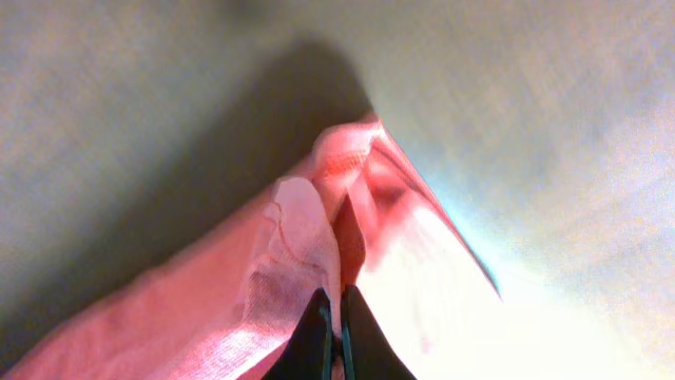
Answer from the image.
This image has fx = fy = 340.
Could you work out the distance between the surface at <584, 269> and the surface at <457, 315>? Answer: Around 9.1 centimetres.
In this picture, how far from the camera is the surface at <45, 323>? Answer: Around 20.9 centimetres.
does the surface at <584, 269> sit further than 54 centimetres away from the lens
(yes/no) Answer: No.
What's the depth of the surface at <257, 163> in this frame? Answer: Around 18.3 centimetres.
